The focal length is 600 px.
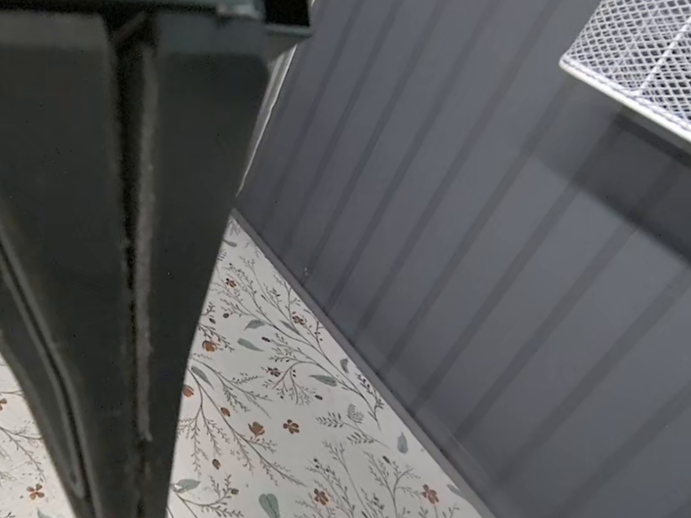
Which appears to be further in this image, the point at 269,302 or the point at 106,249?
the point at 269,302

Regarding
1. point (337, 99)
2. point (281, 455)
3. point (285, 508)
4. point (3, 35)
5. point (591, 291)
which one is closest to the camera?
point (3, 35)

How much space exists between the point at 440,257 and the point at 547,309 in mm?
125

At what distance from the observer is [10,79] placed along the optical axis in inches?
2.44

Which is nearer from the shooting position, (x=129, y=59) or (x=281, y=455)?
(x=129, y=59)

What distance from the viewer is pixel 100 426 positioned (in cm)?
8.0

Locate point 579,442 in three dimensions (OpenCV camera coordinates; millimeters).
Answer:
(204, 159, 601)

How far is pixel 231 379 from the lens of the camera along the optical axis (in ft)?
1.93

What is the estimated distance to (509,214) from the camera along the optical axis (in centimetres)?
64.6

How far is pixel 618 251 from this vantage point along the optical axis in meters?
0.58

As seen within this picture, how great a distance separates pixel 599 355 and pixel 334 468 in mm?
252

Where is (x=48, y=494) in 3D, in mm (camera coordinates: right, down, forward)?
(-215, 160, 389)

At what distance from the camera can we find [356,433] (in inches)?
24.24

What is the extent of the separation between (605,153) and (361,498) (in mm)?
355

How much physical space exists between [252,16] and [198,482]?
0.45 meters

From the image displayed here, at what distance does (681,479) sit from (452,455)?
213mm

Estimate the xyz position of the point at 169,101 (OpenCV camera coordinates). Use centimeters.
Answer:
(-2.4, -1.9, 7.7)

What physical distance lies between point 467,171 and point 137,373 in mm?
620

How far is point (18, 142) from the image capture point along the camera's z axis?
2.52 inches

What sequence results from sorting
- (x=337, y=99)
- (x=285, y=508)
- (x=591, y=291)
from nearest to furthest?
(x=285, y=508), (x=591, y=291), (x=337, y=99)

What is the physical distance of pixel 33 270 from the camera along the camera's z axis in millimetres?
69

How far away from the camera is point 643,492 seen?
56.6cm
